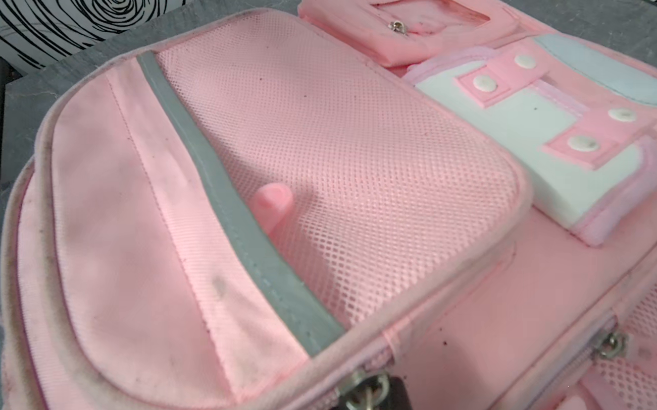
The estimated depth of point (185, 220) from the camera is 11.9 cm.
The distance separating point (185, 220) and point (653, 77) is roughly 26.7 cm.
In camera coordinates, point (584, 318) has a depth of 10.9 cm.
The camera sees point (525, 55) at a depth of 19.4 cm.
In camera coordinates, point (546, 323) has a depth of 10.6 cm.
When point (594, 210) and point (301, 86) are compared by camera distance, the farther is point (301, 86).
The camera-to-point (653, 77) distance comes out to 18.6 cm.
